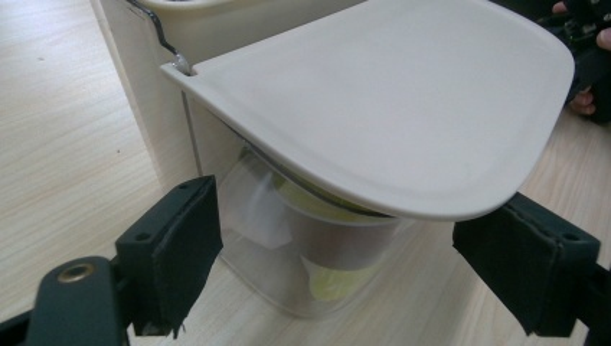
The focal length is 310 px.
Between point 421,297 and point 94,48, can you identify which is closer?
point 421,297

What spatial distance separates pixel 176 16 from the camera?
3.29 inches

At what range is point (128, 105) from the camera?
9.83 inches

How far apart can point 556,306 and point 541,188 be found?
24.2 cm

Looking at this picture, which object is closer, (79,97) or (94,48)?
(79,97)

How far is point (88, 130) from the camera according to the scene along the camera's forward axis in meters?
0.227

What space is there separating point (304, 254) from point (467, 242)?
0.054 metres

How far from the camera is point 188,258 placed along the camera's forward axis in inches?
3.03

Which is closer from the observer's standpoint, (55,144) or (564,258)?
(564,258)

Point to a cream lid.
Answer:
(389,108)

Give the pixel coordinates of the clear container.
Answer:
(317, 265)

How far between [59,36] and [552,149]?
0.479m

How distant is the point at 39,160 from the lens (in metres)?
0.205

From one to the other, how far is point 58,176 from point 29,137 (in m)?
0.045

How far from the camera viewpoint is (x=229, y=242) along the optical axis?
0.177 meters

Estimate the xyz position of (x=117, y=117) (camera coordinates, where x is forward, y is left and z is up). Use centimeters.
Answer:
(24.0, 14.5, 4.3)

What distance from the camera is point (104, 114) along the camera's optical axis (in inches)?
9.41

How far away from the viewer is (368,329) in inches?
6.60

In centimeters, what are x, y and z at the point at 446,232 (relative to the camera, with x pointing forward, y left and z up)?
(21.6, -9.7, -4.1)
